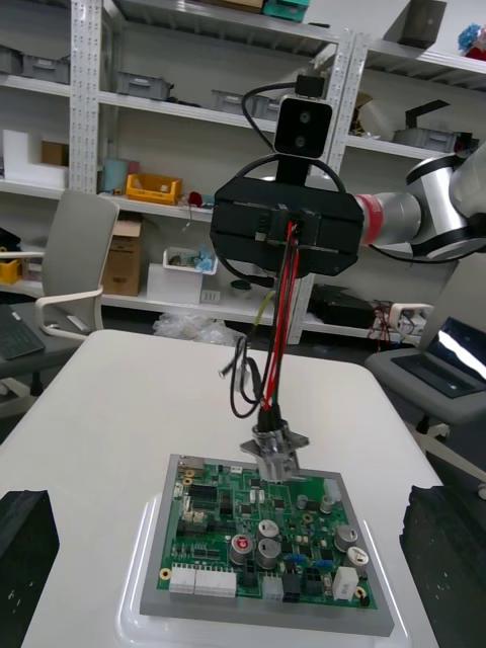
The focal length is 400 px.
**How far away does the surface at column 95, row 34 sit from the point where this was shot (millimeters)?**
About 2143 millimeters

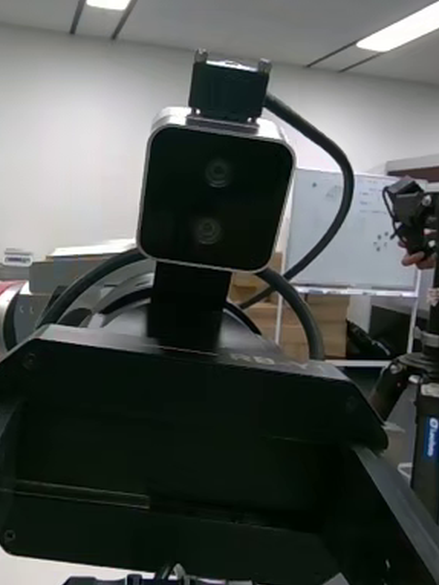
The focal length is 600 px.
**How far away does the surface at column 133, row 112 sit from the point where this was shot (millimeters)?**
About 4971 millimeters

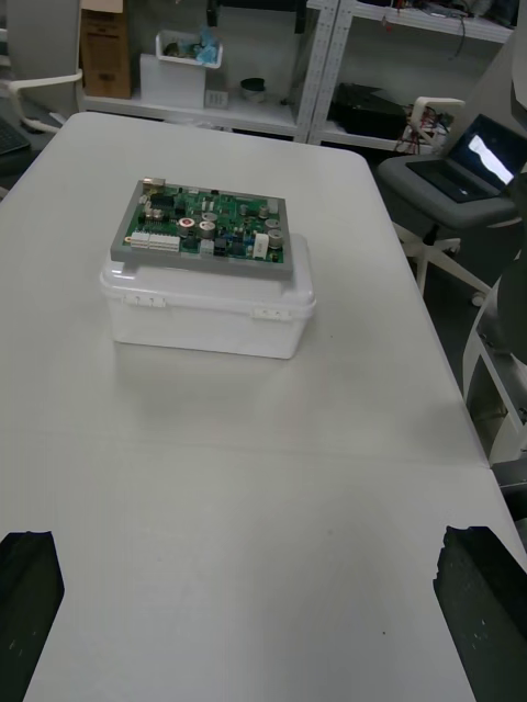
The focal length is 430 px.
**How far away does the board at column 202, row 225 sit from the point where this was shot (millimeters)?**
About 479 millimeters

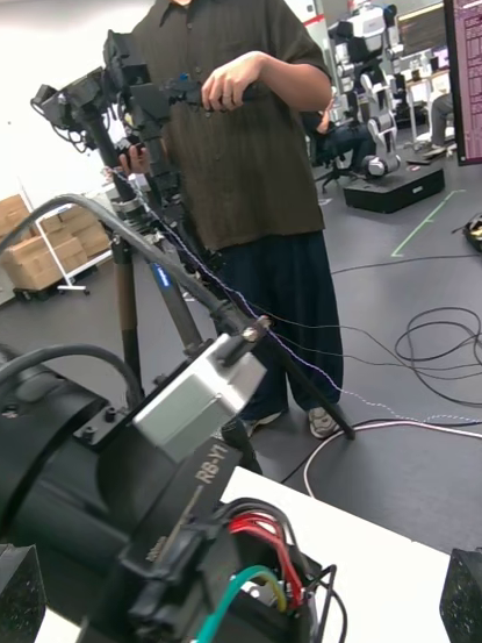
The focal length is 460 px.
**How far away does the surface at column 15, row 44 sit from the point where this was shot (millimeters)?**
About 4465 millimeters

